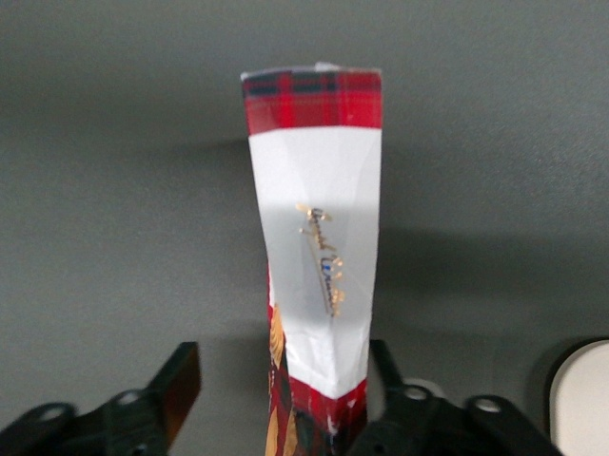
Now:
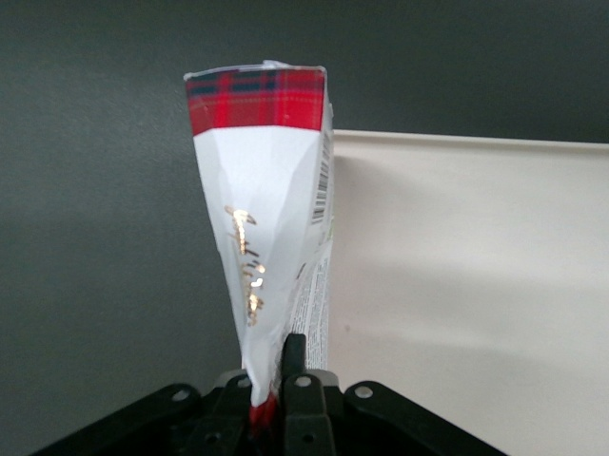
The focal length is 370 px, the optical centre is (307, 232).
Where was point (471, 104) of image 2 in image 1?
out of view
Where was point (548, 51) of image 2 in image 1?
out of view
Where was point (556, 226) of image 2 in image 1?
out of view
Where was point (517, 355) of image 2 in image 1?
out of view
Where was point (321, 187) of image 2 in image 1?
moved
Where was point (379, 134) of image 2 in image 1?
out of view
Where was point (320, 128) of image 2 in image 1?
moved
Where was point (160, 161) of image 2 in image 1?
[428, 383]
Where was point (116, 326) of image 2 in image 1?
out of view
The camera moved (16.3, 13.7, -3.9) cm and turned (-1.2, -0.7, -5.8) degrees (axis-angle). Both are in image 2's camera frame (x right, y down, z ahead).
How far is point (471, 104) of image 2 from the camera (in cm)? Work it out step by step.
Match in image 1: out of view, so can't triangulate
Depth ≈ 24.4 cm
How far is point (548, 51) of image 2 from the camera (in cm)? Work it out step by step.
Match in image 1: out of view, so can't triangulate
Depth ≈ 24.1 cm
